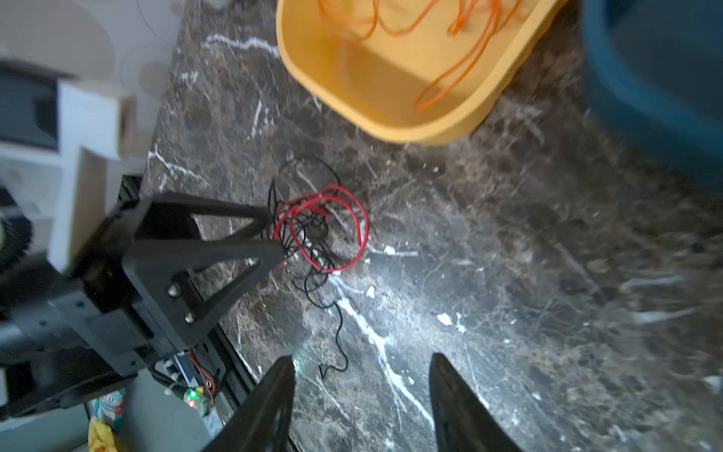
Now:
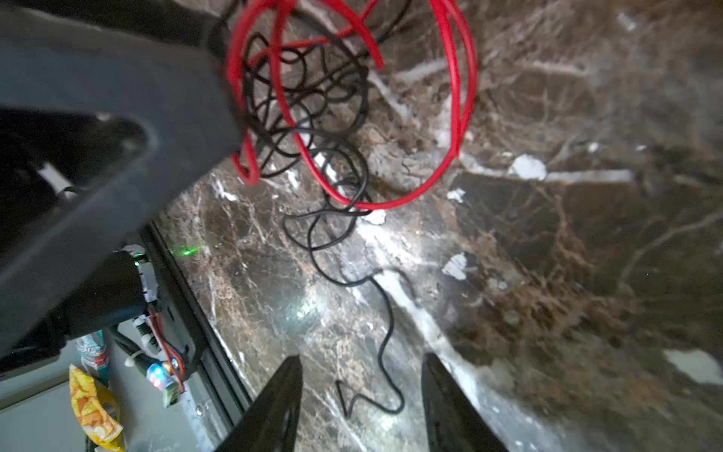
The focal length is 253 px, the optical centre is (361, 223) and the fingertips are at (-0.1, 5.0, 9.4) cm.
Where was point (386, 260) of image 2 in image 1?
[343, 292]
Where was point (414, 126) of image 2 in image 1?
[349, 232]
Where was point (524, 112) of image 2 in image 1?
[386, 230]
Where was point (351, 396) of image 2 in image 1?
[325, 368]
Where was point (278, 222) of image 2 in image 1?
[287, 277]
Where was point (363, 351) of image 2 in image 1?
[334, 344]
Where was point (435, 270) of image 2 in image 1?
[363, 295]
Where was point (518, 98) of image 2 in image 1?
[383, 225]
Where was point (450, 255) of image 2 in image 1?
[368, 287]
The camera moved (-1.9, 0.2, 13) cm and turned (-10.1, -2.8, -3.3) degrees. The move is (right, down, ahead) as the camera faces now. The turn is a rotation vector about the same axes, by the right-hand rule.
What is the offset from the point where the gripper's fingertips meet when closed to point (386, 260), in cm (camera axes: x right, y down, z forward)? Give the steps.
Match in image 1: (343, 292)
Lens distortion: small
Without the rotation = (343, 292) rotated by (10.1, 2.8, 3.3) degrees = (353, 245)
Disparity in x = 353 - 386 = -33 px
Pixels from centre = 353 - 361 = -8 px
Depth = (focal length * move right - pixels from centre * move ahead) / disparity = (253 * (-1.9) - (-8) * 13) / (-33) = (-480.7 - (-104)) / (-33) = -376.7 / (-33) = 11.4 cm
Right of the camera: about 1.1 cm
Down from the camera: about 1.5 cm
From the fingertips = (right, down, depth) - fingertips = (1.1, 1.5, 11.4) - (-0.1, 5.0, 9.4) = (1.2, -3.5, 2.0) cm
Between the fingers? no
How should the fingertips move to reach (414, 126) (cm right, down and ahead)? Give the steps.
Match in image 1: (349, 232)
Lens distortion: small, but non-square pixels can throw off triangulation
Estimated depth: about 9.8 cm
Right of the camera: about 2.0 cm
Down from the camera: about -3.5 cm
From the fingertips = (right, down, depth) - fingertips = (2.0, -3.5, 9.8) - (-0.1, 5.0, 9.4) = (2.1, -8.5, 0.4) cm
Between the fingers? no
